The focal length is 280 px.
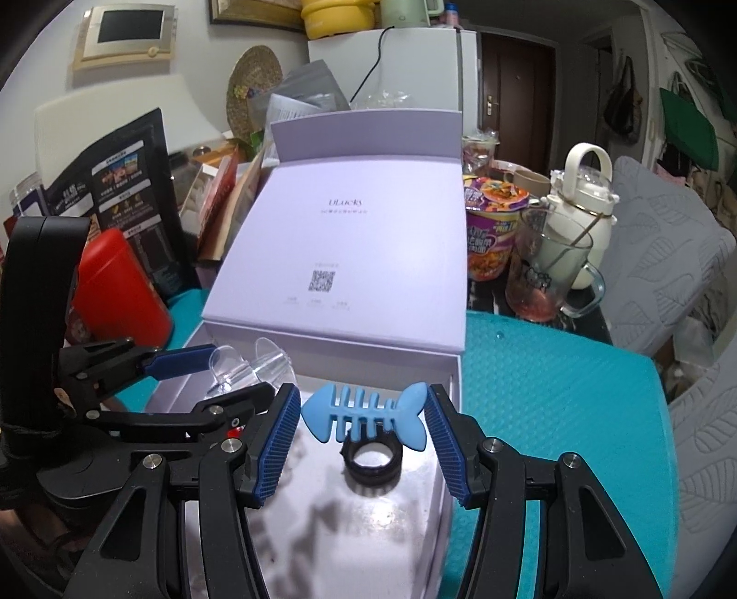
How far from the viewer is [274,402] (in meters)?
0.101

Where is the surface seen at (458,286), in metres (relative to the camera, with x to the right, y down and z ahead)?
(0.070, -0.020, 0.199)

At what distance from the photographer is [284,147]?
0.970 ft

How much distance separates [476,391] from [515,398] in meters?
0.036

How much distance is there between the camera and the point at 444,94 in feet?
1.957

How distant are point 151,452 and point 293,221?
0.228 meters

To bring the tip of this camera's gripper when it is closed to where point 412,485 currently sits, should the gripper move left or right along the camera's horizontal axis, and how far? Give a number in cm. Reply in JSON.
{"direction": "right", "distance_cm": 3.3}

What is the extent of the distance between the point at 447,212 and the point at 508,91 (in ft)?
11.747

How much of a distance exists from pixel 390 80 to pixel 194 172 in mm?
604

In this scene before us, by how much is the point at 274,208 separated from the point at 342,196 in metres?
0.072

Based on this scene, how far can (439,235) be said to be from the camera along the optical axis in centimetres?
22.0

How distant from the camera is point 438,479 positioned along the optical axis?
6.51 inches

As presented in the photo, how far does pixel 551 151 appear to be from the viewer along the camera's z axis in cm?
239.2

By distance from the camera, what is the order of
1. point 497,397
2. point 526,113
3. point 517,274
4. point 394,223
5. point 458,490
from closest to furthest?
1. point 458,490
2. point 497,397
3. point 394,223
4. point 517,274
5. point 526,113

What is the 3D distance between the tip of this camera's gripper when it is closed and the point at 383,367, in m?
0.079

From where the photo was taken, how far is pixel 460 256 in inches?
8.23

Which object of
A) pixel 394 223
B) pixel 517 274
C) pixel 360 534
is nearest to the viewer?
pixel 360 534

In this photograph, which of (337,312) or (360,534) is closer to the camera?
(360,534)

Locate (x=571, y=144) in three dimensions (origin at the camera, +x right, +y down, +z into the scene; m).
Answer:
(2.207, -1.794, 1.977)

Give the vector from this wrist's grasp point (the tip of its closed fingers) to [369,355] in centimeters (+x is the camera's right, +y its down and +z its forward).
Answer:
(0.4, -0.7, 7.2)

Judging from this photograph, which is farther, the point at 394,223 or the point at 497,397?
the point at 394,223

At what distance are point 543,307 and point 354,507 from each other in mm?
265

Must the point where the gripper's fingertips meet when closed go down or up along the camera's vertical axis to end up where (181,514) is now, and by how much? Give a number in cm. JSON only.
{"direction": "down", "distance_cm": 2.6}

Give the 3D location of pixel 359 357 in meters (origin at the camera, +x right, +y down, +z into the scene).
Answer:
(-0.002, 0.032, 0.206)

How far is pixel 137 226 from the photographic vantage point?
0.256m

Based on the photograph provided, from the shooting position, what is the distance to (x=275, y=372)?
6.51 inches
